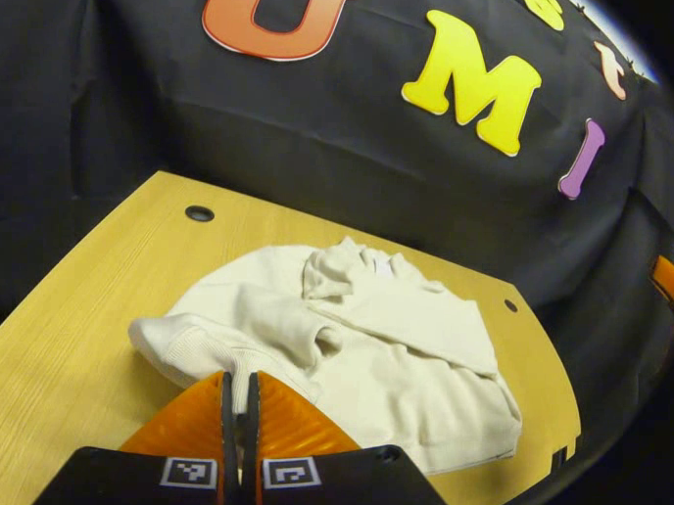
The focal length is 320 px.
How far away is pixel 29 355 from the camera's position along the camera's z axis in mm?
173

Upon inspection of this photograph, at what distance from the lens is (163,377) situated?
0.803 feet

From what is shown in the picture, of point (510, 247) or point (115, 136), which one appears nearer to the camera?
point (115, 136)

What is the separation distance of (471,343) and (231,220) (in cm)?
49.4

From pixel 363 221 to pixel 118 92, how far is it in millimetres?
662

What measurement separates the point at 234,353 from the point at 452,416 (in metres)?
0.34

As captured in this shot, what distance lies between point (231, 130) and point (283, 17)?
30.8 cm

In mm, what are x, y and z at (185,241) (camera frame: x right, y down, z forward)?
(-226, -19, 433)

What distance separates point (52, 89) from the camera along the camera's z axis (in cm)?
35.3

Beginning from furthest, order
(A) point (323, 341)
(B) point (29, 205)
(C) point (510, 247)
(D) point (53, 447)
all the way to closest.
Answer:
(C) point (510, 247) > (B) point (29, 205) > (A) point (323, 341) > (D) point (53, 447)

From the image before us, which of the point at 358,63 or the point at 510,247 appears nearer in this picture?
the point at 358,63

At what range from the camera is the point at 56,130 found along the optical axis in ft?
1.39

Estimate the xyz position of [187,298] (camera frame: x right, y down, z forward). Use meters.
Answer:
(-0.166, 0.060, 0.322)

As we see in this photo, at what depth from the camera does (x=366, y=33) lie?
1.629ft

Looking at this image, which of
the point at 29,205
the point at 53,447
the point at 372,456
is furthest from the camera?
the point at 29,205

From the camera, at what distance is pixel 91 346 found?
0.739ft

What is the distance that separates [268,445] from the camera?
3.24 inches

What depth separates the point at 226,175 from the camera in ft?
2.10

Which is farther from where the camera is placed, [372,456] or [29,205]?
[29,205]

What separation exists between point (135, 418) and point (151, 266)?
9.16 inches

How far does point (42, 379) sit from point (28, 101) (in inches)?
23.60

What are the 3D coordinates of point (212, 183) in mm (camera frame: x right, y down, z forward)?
(-273, -178, 645)

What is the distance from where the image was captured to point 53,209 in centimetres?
51.8
